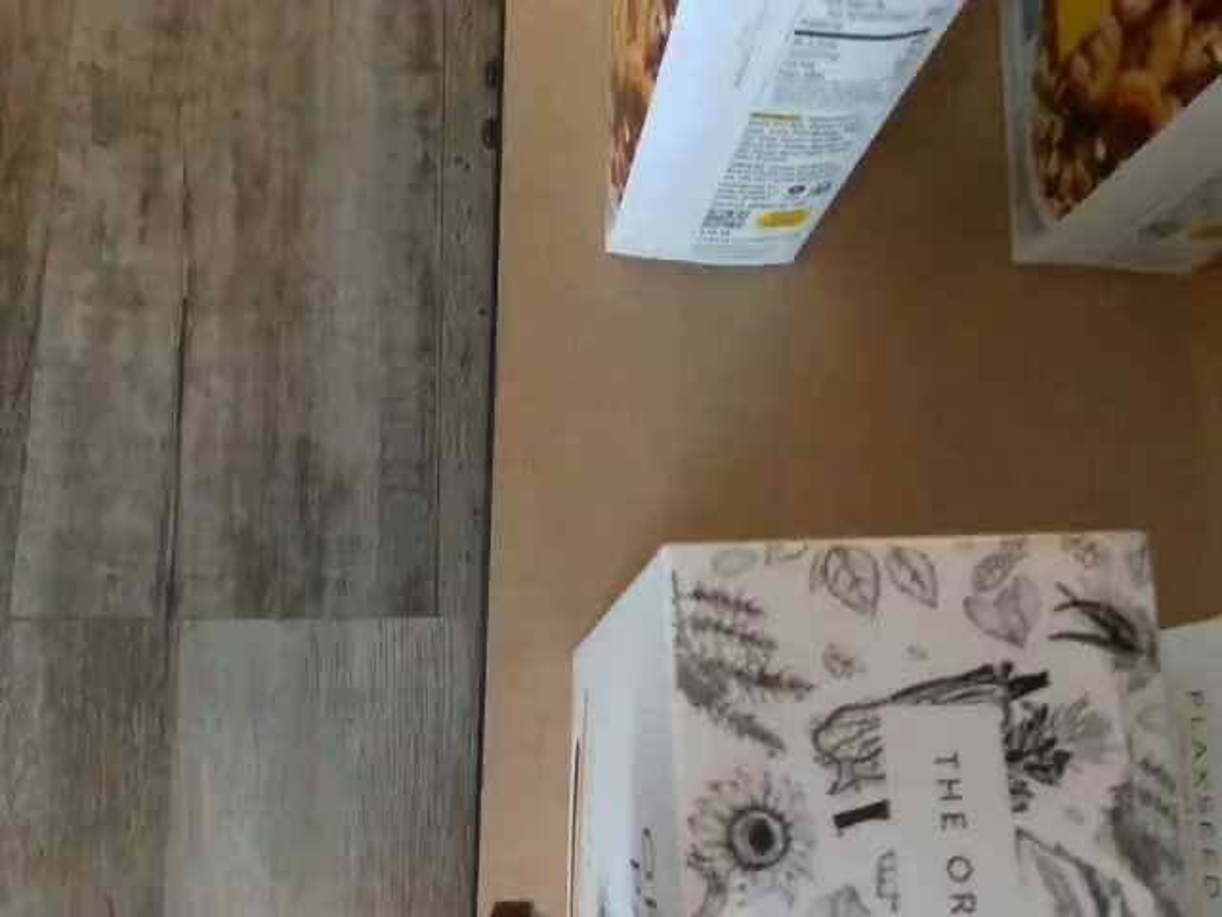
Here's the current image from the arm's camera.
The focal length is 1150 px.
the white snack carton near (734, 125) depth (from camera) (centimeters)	26.7
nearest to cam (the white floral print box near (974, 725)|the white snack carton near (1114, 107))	white floral print box
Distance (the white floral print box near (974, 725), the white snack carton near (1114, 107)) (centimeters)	22.4
